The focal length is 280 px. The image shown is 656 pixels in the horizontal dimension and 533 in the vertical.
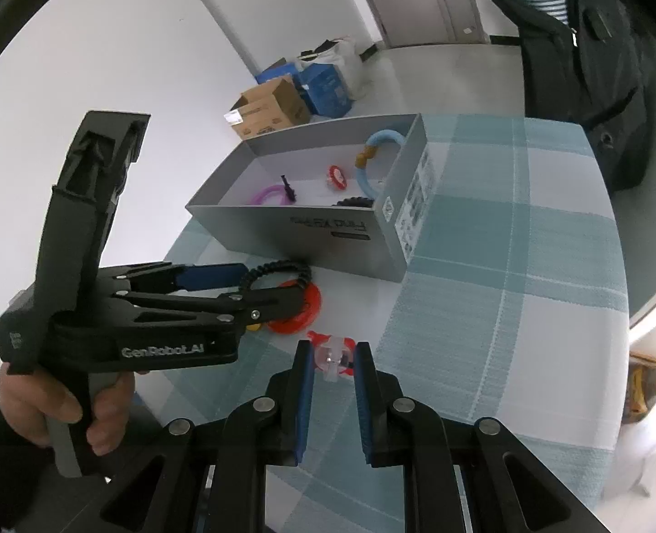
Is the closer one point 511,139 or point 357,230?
point 357,230

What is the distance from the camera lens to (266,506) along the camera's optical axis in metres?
0.115

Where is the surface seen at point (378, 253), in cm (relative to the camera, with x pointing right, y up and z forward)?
(2.7, 0.7, 15.0)

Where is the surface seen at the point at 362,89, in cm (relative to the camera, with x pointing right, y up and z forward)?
(18.5, 97.3, 132.0)

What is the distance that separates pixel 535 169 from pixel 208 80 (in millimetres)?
1217

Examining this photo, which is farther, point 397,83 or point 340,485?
point 397,83

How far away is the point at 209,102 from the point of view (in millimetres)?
954

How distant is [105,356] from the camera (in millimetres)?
77

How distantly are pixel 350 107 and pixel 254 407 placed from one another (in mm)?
1480

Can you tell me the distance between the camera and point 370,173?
226mm

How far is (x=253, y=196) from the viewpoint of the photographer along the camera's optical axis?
11.17 inches

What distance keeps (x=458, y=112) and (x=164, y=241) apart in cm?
129.3

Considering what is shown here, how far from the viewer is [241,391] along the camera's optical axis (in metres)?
0.169

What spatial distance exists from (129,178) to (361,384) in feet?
3.544

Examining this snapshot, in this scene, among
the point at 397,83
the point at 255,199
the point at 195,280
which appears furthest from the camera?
the point at 397,83

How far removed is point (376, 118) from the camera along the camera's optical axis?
7.08 inches

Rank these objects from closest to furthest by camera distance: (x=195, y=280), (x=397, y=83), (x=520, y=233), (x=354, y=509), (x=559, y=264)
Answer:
(x=354, y=509) → (x=559, y=264) → (x=520, y=233) → (x=195, y=280) → (x=397, y=83)

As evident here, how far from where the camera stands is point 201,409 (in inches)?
6.76

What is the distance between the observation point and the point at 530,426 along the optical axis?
0.298 ft

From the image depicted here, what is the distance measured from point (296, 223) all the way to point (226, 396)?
12.6cm

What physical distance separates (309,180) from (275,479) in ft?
0.826

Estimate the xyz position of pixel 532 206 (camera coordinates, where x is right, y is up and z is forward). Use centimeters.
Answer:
(14.2, 4.3, 15.5)

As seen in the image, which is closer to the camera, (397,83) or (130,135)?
(130,135)
